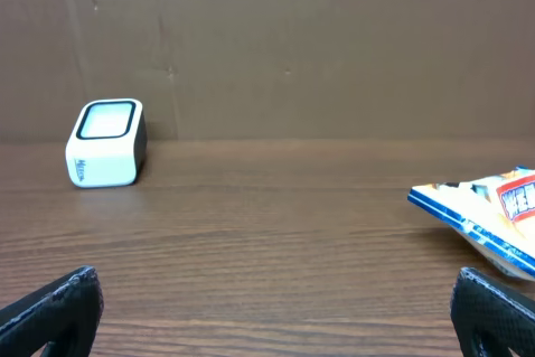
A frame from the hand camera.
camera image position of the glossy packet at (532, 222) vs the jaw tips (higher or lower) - higher
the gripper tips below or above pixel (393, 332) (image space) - above
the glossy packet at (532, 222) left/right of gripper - right
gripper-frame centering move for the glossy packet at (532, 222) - 26.0 centimeters to the right, then 14.3 centimeters down
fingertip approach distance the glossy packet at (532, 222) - 23.4 centimeters
